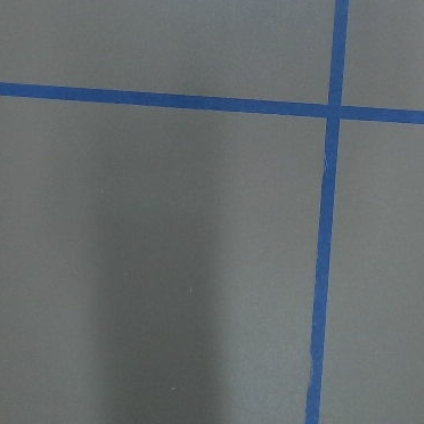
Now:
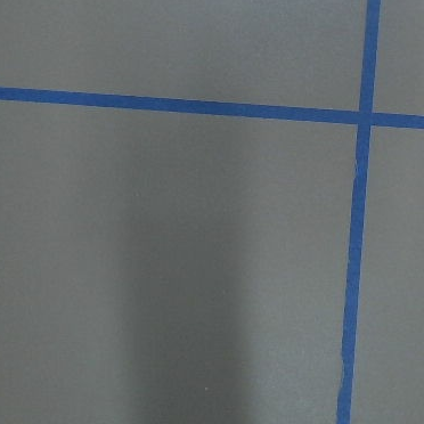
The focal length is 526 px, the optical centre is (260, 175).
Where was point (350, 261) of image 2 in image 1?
[319, 256]
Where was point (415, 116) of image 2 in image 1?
[384, 110]
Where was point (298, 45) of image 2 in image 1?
[266, 37]
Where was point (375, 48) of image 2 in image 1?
[344, 40]
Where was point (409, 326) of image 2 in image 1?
[379, 321]
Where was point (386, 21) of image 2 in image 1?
[356, 13]
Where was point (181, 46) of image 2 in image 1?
[147, 37]
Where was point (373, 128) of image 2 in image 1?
[342, 121]
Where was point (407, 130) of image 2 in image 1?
[376, 124]
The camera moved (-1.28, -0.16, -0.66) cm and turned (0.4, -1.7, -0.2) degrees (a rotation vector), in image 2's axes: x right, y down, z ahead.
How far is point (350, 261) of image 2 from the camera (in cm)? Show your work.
Match in image 1: (319, 256)
Lens distortion: small
With the camera's turn undone = (319, 256) rotated by (-0.4, 1.7, 0.2) degrees = (335, 260)
Shift in x = 335 − 350 = -15 px
Pixels from centre = 335 − 260 = 75 px
Depth = (focal length × move right − pixels from centre × move ahead) / shift = (526 × (-1.28) − 75 × (-0.66)) / (-15) = (-673.28 − (-49.5)) / (-15) = -623.78 / (-15) = 41.6 cm
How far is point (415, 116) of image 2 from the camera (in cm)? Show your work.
Match in image 1: (384, 110)
Lens distortion: small
With the camera's turn undone = (384, 110) rotated by (-0.4, 1.7, 0.2) degrees = (401, 114)
Shift in x = 401 − 415 = -14 px
Pixels from centre = 401 − 260 = 141 px
Depth = (focal length × move right − pixels from centre × move ahead) / shift = (526 × (-1.28) − 141 × (-0.66)) / (-14) = (-673.28 − (-93.06)) / (-14) = -580.22 / (-14) = 41.4 cm
